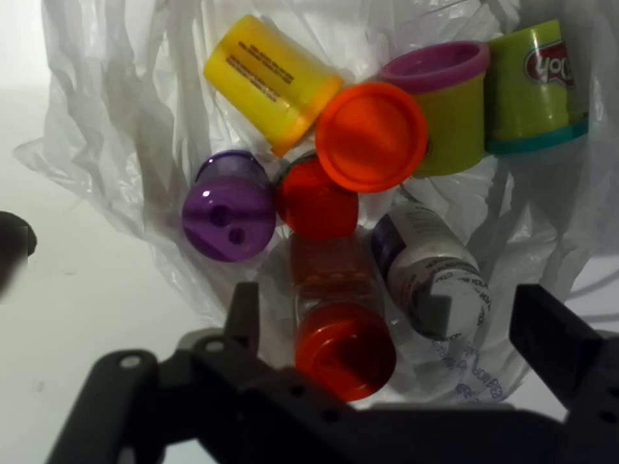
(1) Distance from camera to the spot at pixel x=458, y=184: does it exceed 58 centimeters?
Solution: No
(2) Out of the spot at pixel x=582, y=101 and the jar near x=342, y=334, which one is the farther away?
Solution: The spot at pixel x=582, y=101
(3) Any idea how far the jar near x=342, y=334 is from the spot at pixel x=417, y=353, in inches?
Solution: Around 2.6 inches
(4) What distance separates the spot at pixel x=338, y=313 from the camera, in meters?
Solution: Around 0.199 meters
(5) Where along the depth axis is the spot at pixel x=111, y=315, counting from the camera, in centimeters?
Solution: Around 31.0 centimeters
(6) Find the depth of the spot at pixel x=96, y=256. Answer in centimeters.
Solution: Around 29.2 centimeters
